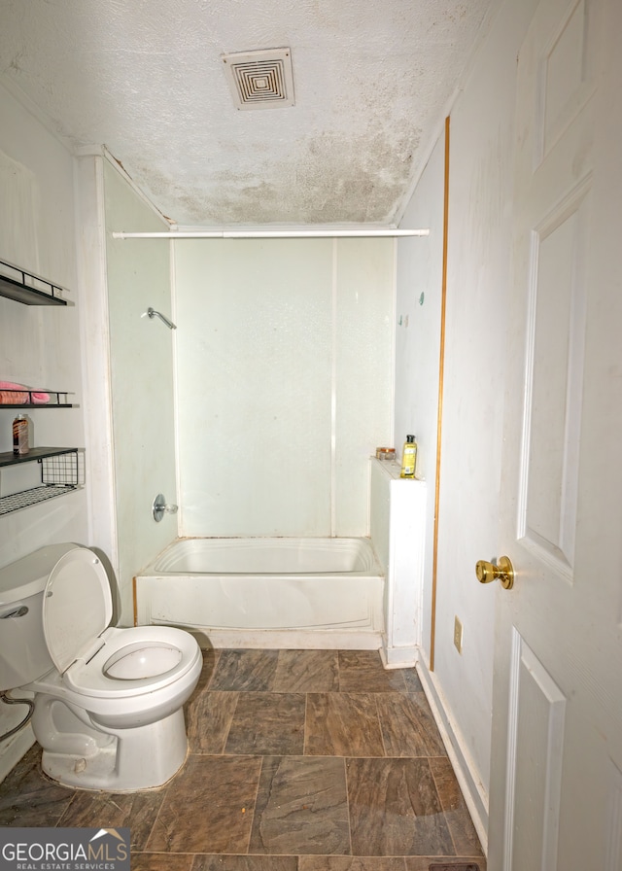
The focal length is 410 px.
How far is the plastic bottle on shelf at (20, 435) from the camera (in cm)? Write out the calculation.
Edges: (20, 414), (21, 455)
Physical span ~ 14.5 cm
Span in pixels = sqrt((21 - 20)**2 + (455 - 414)**2) = 41 px
Distance from the camera = focal length * physical span / span in pixels = 410 * 14.5 / 41 = 145.0 cm
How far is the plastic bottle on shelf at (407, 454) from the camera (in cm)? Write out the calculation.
Edges: (411, 434), (407, 478)
Physical span ~ 22.8 cm
Span in pixels = sqrt((411 - 407)**2 + (478 - 434)**2) = 44 px
Distance from the camera = focal length * physical span / span in pixels = 410 * 22.8 / 44 = 212.5 cm
